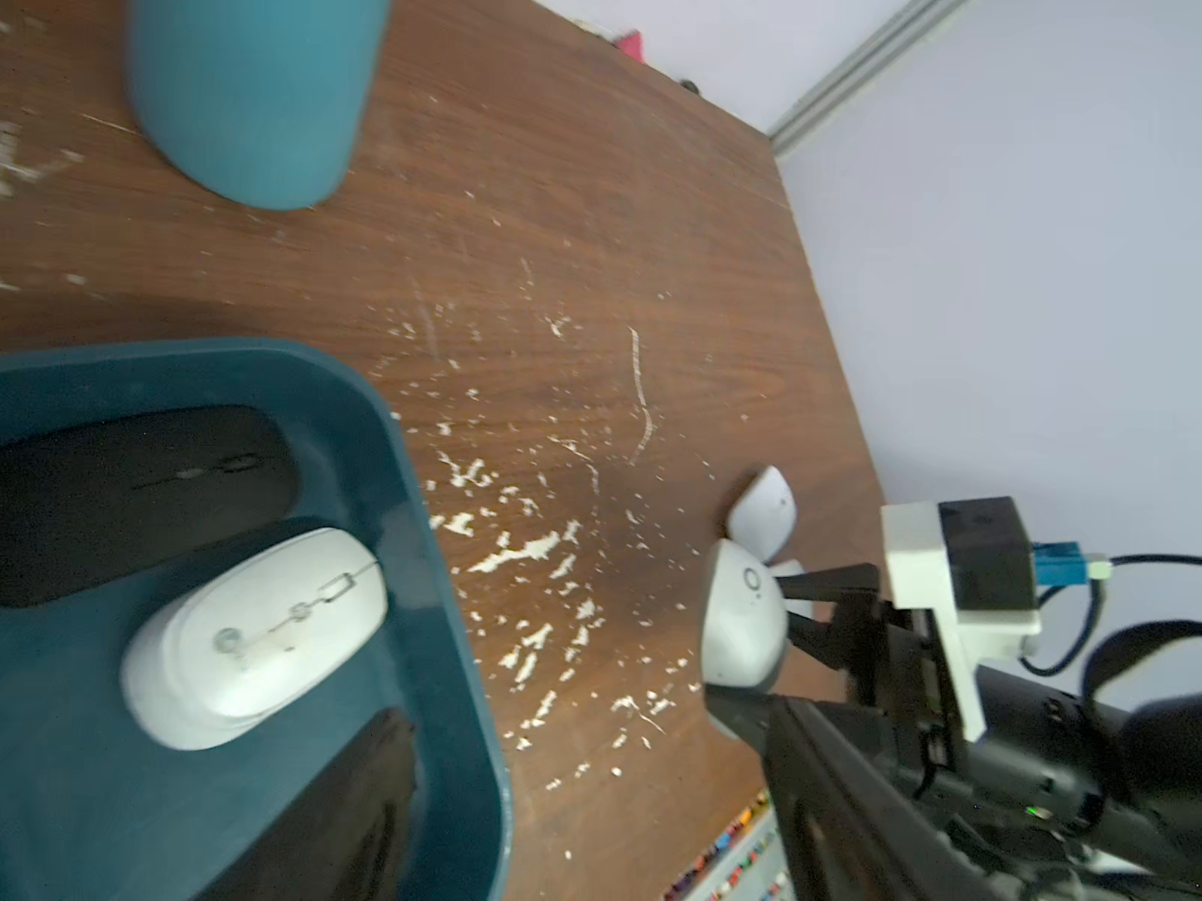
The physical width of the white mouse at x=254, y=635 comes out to 2 inches.
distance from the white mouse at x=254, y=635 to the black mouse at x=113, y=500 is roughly 3 inches
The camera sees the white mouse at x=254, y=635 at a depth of 8 inches.
